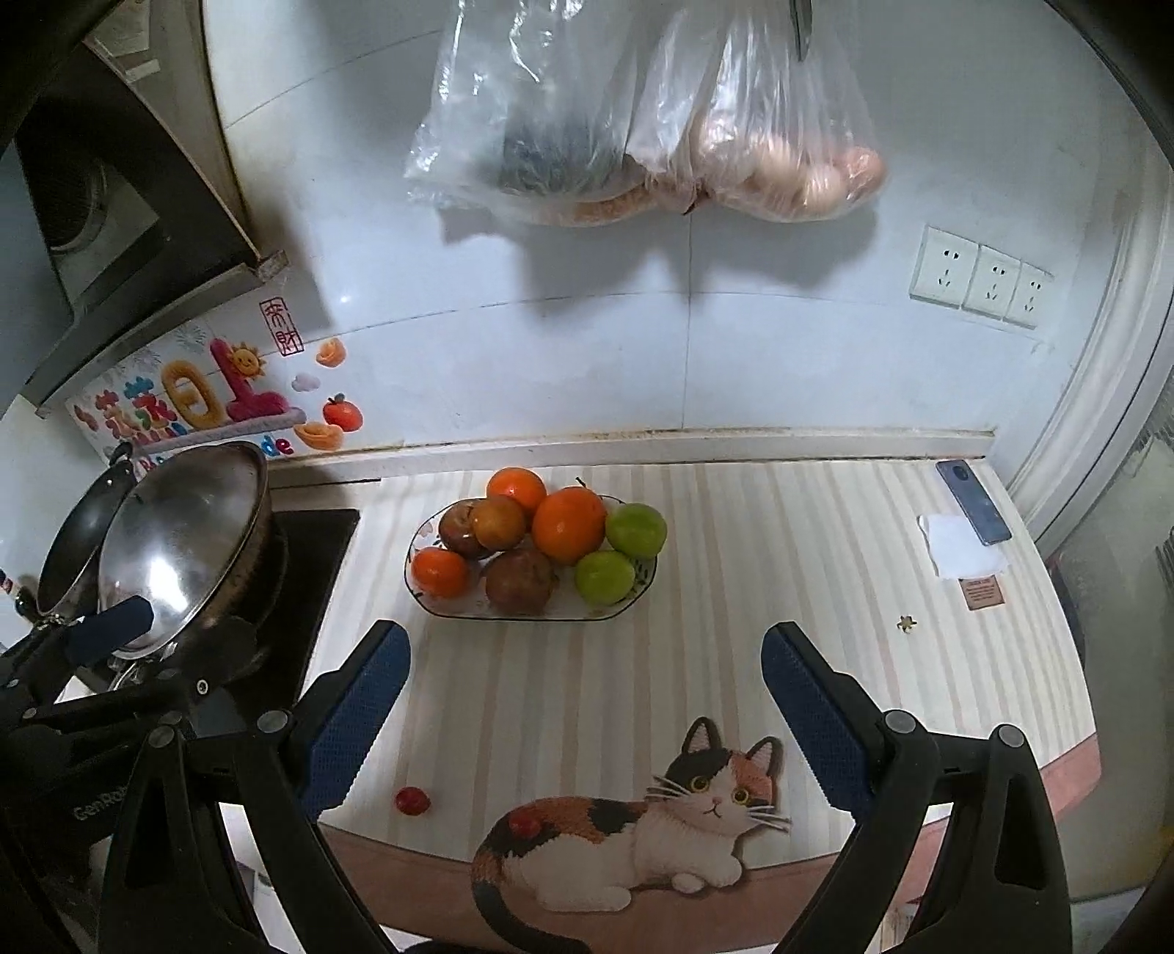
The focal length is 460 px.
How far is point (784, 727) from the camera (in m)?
0.358
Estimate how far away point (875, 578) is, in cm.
44.5
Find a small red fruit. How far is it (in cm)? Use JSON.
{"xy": [413, 800], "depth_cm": 32.1}
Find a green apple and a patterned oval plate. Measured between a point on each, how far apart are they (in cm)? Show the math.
Green apple: pixel (637, 531), depth ≈ 43.6 cm
Patterned oval plate: pixel (569, 607), depth ≈ 44.5 cm
Gap in the image plane ≈ 10.2 cm
Depth gap = 44.5 - 43.6 = 0.9 cm
Straight-line distance = √(gap in the image plane² + depth gap²) = √(10.2² + 0.9²) = 10.2 cm
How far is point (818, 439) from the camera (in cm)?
55.1
